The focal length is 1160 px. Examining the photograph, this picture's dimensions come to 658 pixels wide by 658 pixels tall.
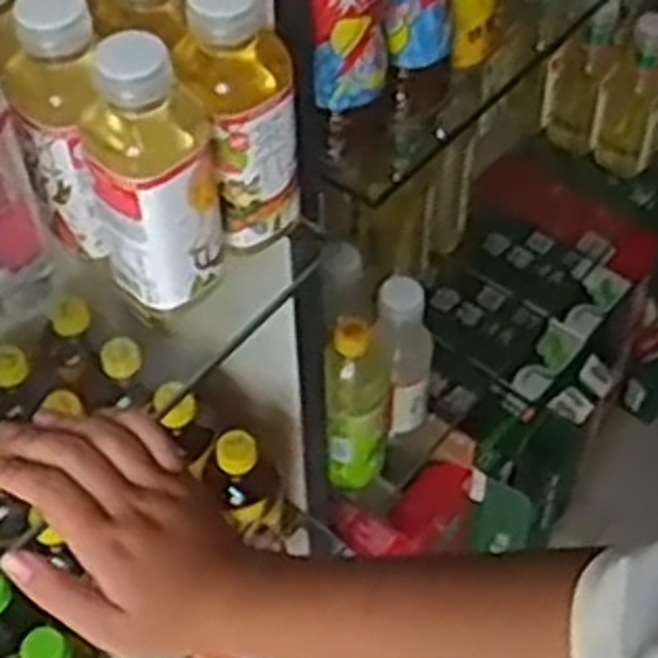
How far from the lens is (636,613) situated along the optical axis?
539 mm

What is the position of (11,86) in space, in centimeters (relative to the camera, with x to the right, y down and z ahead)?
(-17.6, -13.4, 64.0)

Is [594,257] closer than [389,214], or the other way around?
[389,214]

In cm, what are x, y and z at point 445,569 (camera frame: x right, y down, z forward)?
(6.4, 13.0, 63.7)

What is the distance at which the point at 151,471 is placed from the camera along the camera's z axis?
657 mm

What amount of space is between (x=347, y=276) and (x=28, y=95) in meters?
0.457

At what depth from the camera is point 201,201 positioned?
66.9 cm

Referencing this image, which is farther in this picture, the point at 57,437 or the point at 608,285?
the point at 608,285

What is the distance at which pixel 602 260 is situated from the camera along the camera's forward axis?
1611mm

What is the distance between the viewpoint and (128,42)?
1.948 feet

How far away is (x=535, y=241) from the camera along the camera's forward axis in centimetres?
161.9

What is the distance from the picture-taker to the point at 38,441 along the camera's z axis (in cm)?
64.9

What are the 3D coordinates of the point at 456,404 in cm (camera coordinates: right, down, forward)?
(16.0, 9.4, 145.9)

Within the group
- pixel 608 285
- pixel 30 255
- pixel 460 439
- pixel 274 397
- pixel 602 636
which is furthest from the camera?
pixel 608 285

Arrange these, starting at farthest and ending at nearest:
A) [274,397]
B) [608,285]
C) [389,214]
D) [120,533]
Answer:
[608,285], [389,214], [274,397], [120,533]

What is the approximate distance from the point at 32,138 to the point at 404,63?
25.9cm

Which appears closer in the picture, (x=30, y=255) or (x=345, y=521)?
(x=30, y=255)

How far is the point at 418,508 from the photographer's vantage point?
1.419 metres

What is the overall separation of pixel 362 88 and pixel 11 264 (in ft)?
0.802

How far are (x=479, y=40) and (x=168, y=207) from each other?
1.027ft

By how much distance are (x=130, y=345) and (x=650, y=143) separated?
76.3cm

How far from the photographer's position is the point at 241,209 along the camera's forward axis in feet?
2.342

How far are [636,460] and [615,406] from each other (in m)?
0.134
